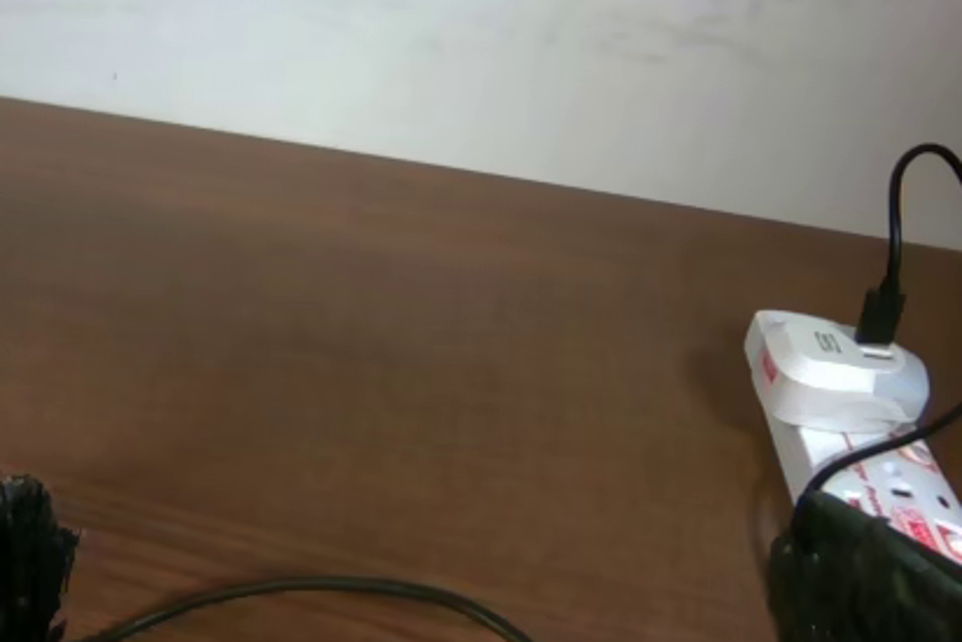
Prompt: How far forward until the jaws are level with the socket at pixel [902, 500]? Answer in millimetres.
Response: Something like 172 mm.

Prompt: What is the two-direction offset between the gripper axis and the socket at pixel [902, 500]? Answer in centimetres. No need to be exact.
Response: The gripper should go 20 cm right and 16 cm down.

